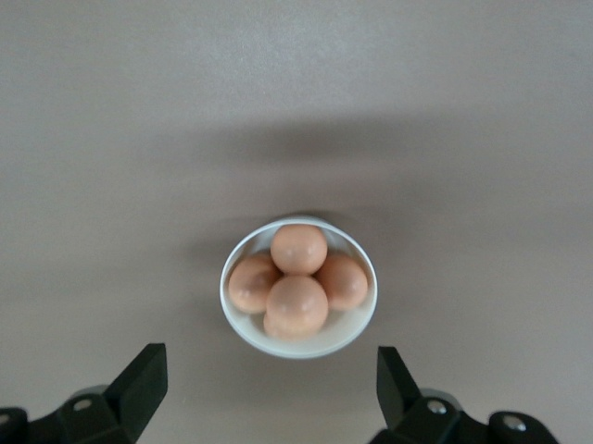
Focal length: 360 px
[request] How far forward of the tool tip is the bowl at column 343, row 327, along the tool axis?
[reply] about 0.126 m
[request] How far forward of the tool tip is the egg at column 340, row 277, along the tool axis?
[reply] about 0.105 m
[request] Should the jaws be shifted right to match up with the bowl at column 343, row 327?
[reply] yes
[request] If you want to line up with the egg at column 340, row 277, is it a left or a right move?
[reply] right
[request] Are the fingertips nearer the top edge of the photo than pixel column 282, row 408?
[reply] yes
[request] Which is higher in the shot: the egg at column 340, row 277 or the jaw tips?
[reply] the egg at column 340, row 277
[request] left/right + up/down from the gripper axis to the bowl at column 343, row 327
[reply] right: 0.049 m, down: 0.041 m
